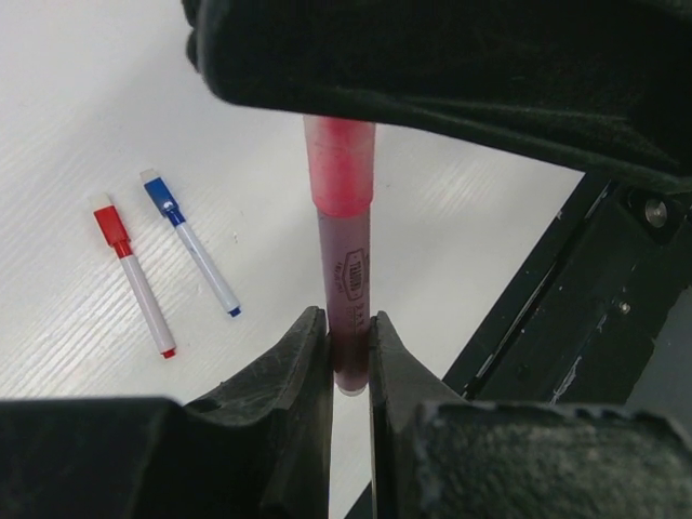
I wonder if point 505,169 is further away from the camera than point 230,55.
yes
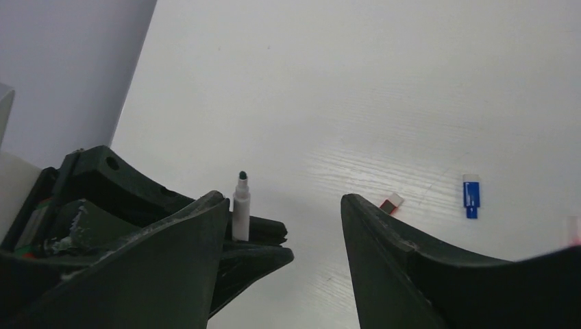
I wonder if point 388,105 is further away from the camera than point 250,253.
yes
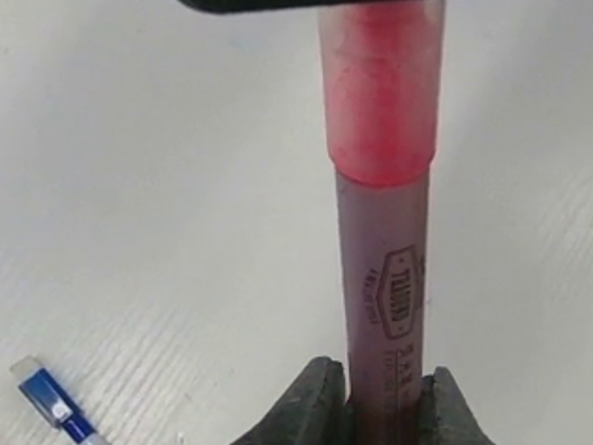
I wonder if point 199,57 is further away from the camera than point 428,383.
yes
